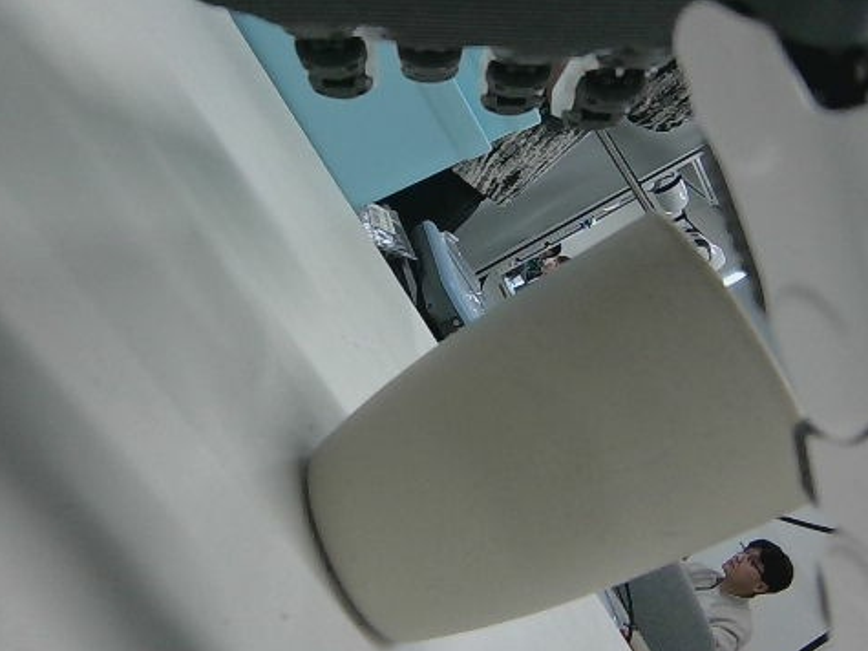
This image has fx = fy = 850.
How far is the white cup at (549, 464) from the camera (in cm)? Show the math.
Physical span: about 10.7 cm
Edges: (344, 587), (760, 338)
Span in the image = sqrt((760 - 344)^2 + (587 - 338)^2) = 485 px
Distance = focal length * physical span / span in the image = 850 * 10.7 / 485 = 18.8 cm
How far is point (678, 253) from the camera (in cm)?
18.2
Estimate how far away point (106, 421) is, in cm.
14.2
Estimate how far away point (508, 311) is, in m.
0.197
